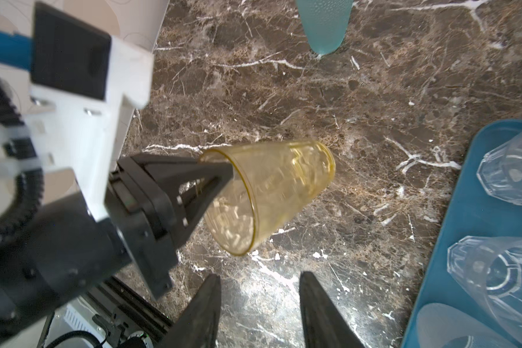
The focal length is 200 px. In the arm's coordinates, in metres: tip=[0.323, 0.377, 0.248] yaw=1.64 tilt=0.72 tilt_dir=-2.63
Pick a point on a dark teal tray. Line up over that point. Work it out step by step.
Dark teal tray: pixel (448, 216)
Going straight down, the gripper lands at: (314, 232)
Error right in the picture ≈ 0.166 m
Error up in the picture ≈ 0.025 m
Picture right, in the arm's axes = (cos(yaw), sin(yaw)) = (cos(1.64), sin(1.64)) = (-0.069, 0.998)
Picture up, in the arm's axes = (-sin(yaw), cos(yaw)) = (-0.998, -0.069)
Move = error right * picture right + error up * picture up = 0.166 * (-0.069, 0.998) + 0.025 * (-0.998, -0.069) = (-0.036, 0.164) m
New position = tip + move = (0.323, 0.377) + (-0.036, 0.164) = (0.287, 0.541) m
Distance to move = sqrt((-0.036)^2 + 0.164^2) = 0.168 m
Already lined up (within 0.02 m)? 0.168 >= 0.02, so no
